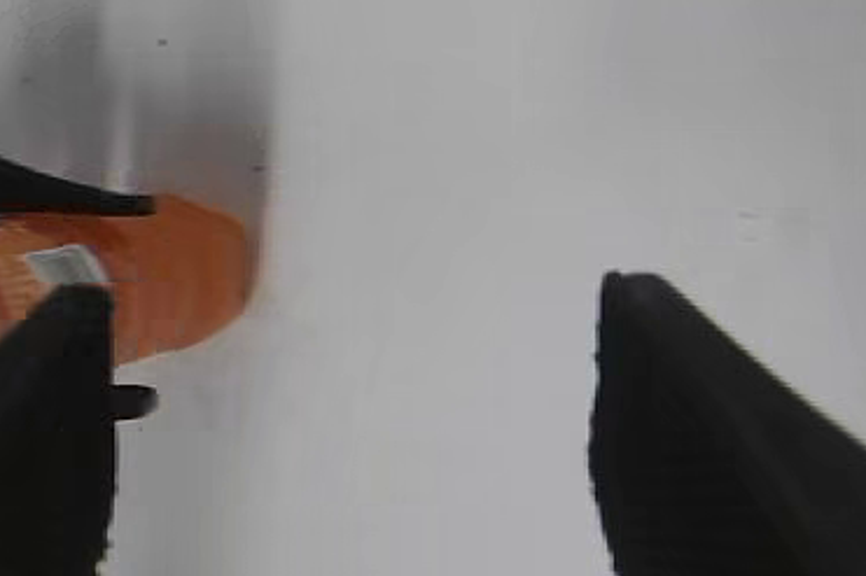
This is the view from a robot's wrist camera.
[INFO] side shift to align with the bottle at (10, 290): 8.5 centimeters left
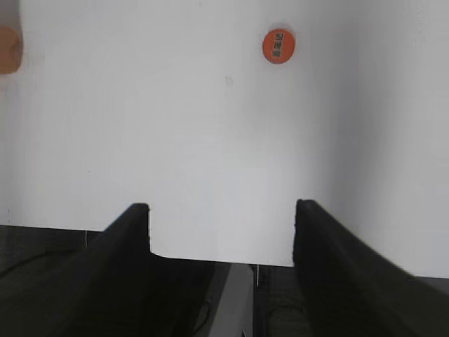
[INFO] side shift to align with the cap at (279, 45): 5.6 centimeters right
